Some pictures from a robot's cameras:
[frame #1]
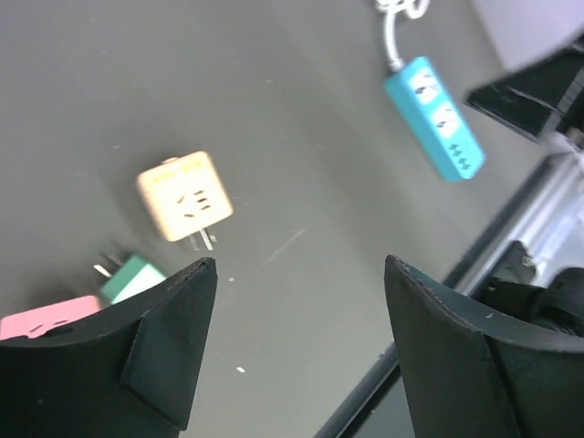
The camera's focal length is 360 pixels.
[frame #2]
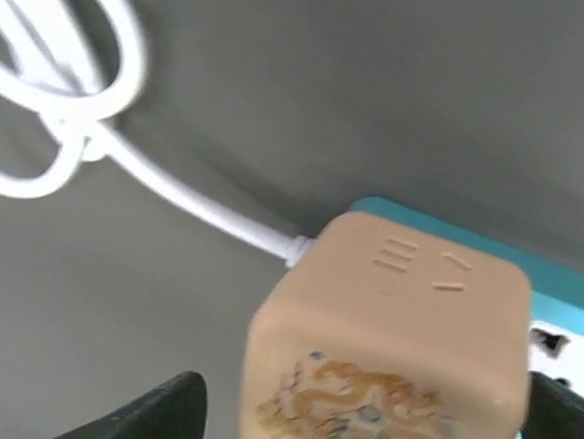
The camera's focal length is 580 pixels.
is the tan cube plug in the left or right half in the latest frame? right
